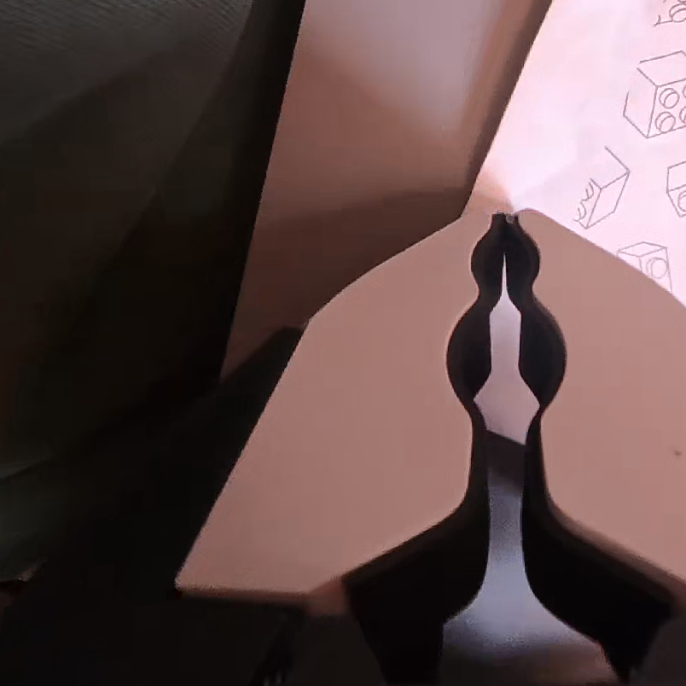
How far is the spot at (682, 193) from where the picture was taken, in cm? 13.1
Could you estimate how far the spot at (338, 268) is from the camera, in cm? 15.0
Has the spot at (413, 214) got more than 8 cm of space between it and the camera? Yes.
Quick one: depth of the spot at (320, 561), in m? 0.071
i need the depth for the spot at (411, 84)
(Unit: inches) 5.6
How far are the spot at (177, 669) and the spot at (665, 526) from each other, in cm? 4.6
